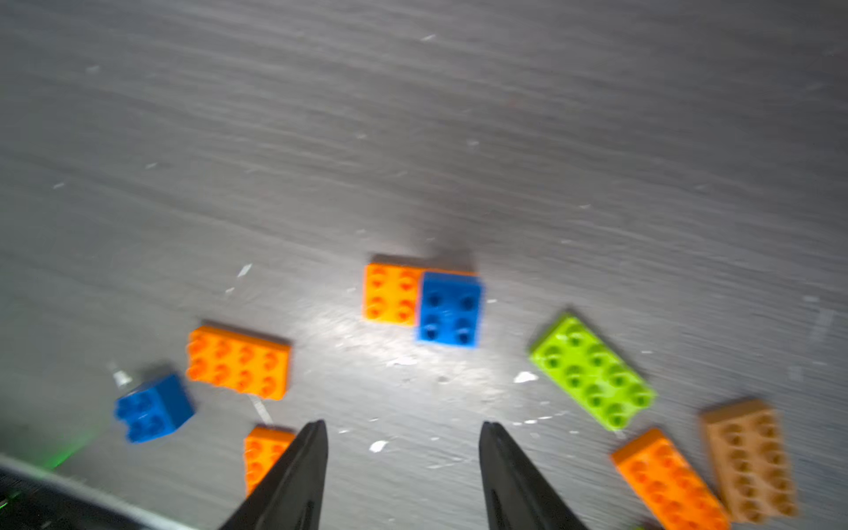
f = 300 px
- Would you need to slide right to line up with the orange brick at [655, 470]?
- Yep
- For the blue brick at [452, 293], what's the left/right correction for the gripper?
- I need to move sideways to line up with the blue brick at [452, 293], and the move is 1.8 centimeters right.
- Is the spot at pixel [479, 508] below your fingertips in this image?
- Yep.
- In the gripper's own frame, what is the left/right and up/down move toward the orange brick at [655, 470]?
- The sideways and vertical offset from the gripper's axis to the orange brick at [655, 470] is 13.9 centimeters right and 8.5 centimeters down.
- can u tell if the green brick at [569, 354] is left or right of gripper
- To grasp the green brick at [569, 354], the jaws have to slide right.
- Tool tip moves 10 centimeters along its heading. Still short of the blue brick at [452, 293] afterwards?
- Nope
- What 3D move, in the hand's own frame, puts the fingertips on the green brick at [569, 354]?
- The fingertips will meet the green brick at [569, 354] after a gripper-frame move of 8.5 centimeters right, 2.5 centimeters down and 6.3 centimeters forward.
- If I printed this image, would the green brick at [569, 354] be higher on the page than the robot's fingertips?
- Yep.
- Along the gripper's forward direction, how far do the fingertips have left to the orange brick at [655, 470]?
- Along the tool axis, the orange brick at [655, 470] sits beyond the tool tip by 4.2 centimeters.
